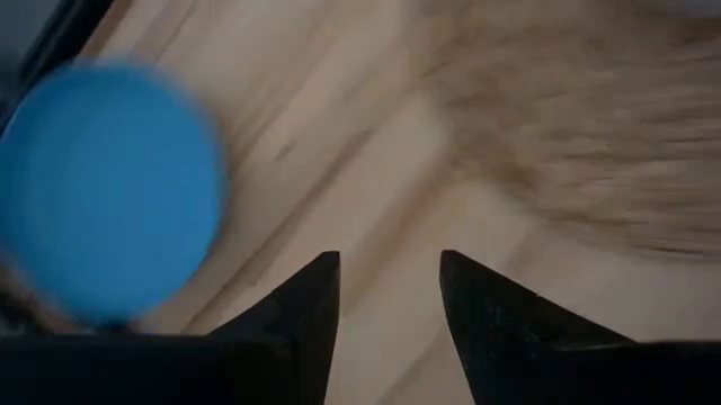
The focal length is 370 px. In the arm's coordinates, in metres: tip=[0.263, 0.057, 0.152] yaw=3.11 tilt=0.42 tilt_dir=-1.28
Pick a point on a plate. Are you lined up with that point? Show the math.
Plate: at (107, 191)
Spot straight below the gripper: (407, 241)
Gap right in the image ≈ -0.250 m
Gap up in the image ≈ 0.039 m
Image right, in the arm's axes = (cos(yaw), sin(yaw)) = (cos(3.11), sin(3.11)) = (-1.000, 0.032)
Image up, in the arm's axes = (-sin(yaw), cos(yaw)) = (-0.032, -1.000)
Move = gap right × image right + gap up × image up = -0.250 × (-1.000, 0.032) + 0.039 × (-0.032, -1.000) = (0.249, -0.047) m
New position = tip + move = (0.263, 0.057) + (0.249, -0.047) = (0.512, 0.010) m
Length of the move = √(0.249² + (-0.047)²) = 0.253 m
Lined up (within 0.02 m)? 0.253 ≥ 0.02, so no
